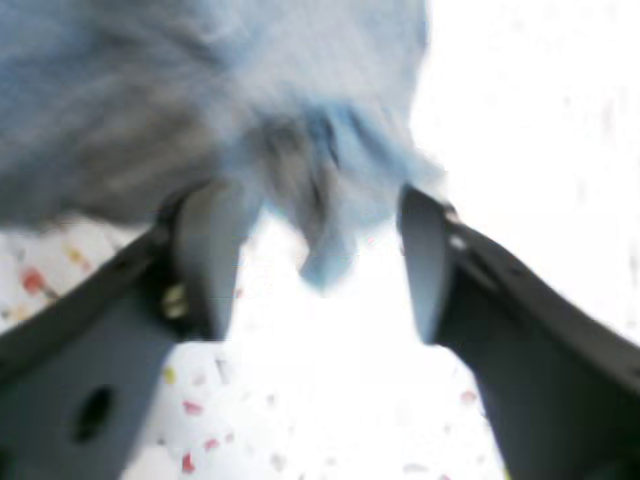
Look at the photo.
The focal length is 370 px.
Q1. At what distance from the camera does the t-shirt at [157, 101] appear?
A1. 23.2 centimetres

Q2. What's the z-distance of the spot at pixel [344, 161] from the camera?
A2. 25.3 centimetres

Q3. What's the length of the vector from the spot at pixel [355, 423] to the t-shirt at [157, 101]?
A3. 25.3 centimetres

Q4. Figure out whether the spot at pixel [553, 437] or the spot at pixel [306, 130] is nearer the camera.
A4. the spot at pixel [553, 437]

